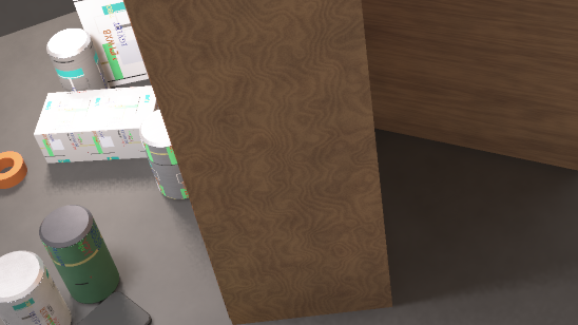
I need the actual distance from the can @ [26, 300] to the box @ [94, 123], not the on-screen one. 12.9 in or so.
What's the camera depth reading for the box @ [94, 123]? The camera is 50.2 in from the box @ [94, 123].
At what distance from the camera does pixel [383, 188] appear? Depth: 47.2 in.
